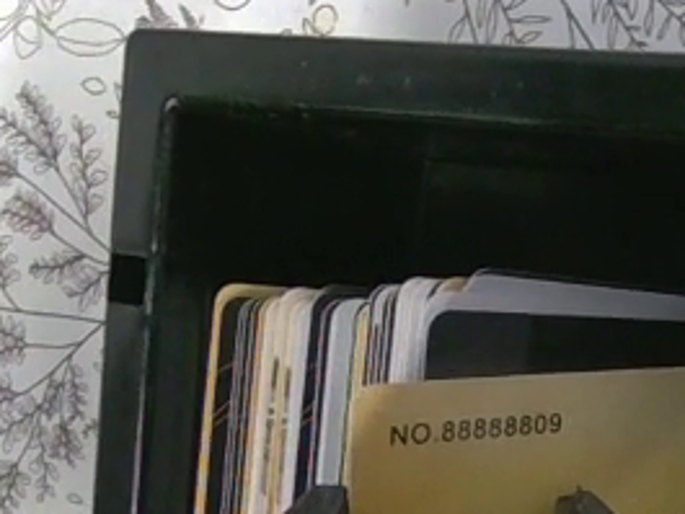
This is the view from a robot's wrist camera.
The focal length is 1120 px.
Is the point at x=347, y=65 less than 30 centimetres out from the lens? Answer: Yes.
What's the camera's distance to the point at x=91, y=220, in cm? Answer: 26.9 centimetres.
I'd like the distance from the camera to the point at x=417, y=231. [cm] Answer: 19.3 centimetres.
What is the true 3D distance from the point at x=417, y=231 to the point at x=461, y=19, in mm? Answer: 52 millimetres.
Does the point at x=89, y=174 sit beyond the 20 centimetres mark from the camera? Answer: Yes.
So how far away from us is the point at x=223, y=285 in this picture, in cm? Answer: 16.9 centimetres.
